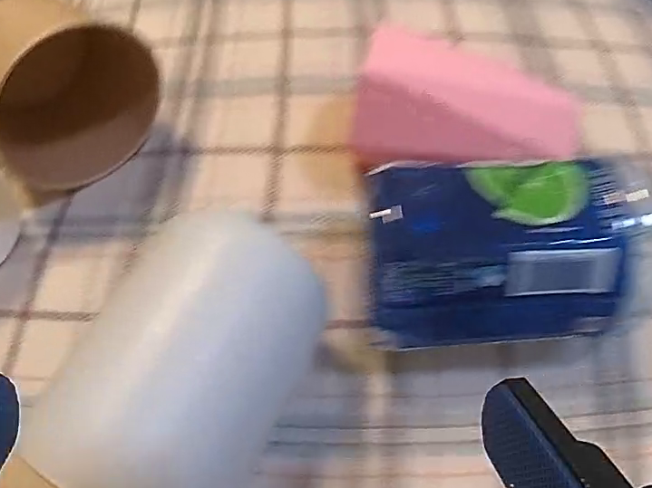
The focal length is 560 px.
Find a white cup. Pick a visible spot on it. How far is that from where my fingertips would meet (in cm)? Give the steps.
Where the fingertips would meet: at (257, 369), depth ≈ 12.9 cm
White cup: at (177, 392), depth ≈ 14.7 cm
Ahead = object depth - fingertip depth = 14.7 - 12.9 = 1.8 cm
Right of the fingertips ≈ -2.2 cm
Down from the fingertips ≈ 1.2 cm
Straight-line distance = √(ahead² + right² + down²) = √(1.8² + (-2.2)² + 1.2²) = 3.1 cm
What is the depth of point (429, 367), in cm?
20.4
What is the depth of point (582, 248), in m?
0.16
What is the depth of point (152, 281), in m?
0.17
